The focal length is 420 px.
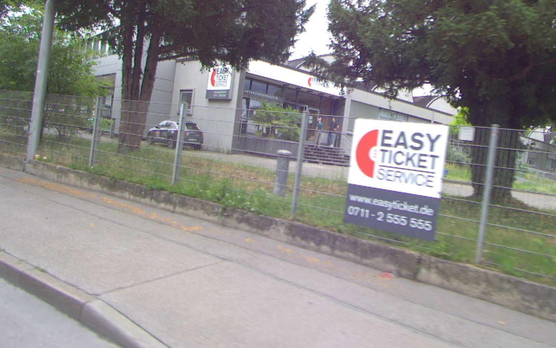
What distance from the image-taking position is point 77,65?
1534cm

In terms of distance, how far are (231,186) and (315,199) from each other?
1579 millimetres

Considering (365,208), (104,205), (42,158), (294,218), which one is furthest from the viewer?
(42,158)

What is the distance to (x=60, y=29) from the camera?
12.8 meters

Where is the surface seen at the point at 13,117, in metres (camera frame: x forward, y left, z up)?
(10.84, 6.37, 1.33)

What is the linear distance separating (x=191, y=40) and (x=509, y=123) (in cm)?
838

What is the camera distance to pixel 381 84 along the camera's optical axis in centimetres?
1156

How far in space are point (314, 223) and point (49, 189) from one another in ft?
18.0

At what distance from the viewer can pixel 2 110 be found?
12576 millimetres

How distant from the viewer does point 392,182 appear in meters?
5.00

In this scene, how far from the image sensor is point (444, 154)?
4.63 metres

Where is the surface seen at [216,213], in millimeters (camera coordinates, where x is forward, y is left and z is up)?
(6425, 909, -563)

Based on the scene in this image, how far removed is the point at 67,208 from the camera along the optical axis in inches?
274

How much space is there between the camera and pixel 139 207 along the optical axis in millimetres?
7257

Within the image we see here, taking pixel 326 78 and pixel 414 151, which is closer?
pixel 414 151

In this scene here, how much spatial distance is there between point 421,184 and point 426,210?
11.9 inches

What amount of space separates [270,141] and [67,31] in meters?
11.4

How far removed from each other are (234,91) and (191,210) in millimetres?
17414

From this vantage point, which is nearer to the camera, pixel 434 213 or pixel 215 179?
pixel 434 213

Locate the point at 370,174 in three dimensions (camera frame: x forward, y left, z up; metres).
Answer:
(5.18, -1.17, 0.00)

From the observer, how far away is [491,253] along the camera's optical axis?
14.6 ft

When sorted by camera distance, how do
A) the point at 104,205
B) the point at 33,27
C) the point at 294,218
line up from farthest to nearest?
the point at 33,27 > the point at 104,205 > the point at 294,218

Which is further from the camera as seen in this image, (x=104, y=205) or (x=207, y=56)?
(x=207, y=56)
